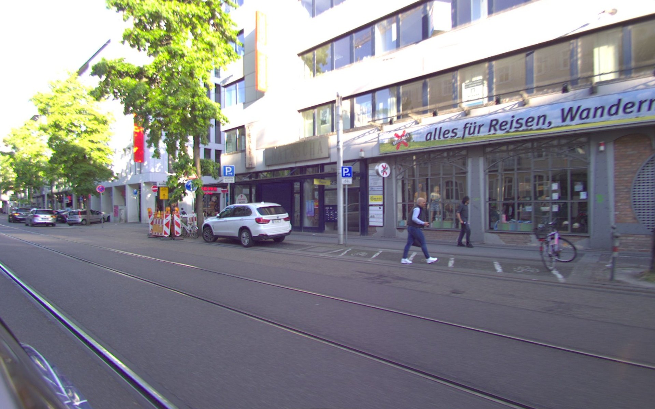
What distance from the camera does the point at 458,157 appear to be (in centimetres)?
1345

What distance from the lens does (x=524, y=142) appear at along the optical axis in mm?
12592

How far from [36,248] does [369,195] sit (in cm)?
1393

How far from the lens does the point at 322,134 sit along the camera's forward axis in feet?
60.4

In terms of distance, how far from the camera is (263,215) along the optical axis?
13499mm

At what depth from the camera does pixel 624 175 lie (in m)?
10.2

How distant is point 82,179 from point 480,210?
110 feet

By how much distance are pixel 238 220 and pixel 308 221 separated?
5.82 metres

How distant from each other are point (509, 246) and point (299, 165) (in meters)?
10.9

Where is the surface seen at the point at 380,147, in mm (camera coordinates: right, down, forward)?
(2577, -2419, 15154)

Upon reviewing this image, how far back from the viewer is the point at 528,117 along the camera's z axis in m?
11.4

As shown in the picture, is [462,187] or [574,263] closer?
[574,263]

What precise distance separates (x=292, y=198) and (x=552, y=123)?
12.7 meters

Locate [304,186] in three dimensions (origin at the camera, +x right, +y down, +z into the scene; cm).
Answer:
(-102, -90, 1918)

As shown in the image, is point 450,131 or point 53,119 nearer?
point 450,131

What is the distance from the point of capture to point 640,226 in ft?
32.8

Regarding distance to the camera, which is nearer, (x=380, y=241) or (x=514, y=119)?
(x=514, y=119)

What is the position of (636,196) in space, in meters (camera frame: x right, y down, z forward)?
(9.29, -0.19, 10.08)

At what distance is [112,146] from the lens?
37510 millimetres

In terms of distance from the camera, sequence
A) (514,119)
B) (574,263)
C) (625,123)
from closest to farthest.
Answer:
(574,263), (625,123), (514,119)

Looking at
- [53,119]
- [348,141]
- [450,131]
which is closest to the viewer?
[450,131]

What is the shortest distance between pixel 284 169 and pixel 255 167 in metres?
2.28

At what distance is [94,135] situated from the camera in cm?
3238
